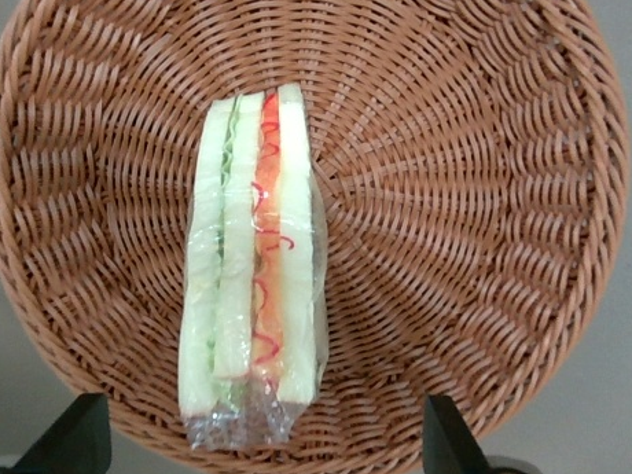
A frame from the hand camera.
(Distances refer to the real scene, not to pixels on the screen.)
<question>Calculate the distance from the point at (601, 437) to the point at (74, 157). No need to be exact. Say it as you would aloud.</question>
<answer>Thirty-four centimetres.</answer>
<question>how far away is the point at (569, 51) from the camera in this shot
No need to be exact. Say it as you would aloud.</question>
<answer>Twenty-two centimetres.</answer>
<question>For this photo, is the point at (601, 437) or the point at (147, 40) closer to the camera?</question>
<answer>The point at (147, 40).</answer>
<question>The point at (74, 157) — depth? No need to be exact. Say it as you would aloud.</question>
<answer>Twenty-seven centimetres.</answer>
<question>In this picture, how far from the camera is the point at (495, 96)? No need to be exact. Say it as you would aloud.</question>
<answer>Twenty-seven centimetres.</answer>
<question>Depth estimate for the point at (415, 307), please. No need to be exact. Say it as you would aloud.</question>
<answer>Twenty-nine centimetres.</answer>
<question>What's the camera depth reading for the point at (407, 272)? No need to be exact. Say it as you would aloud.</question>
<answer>Twenty-nine centimetres.</answer>
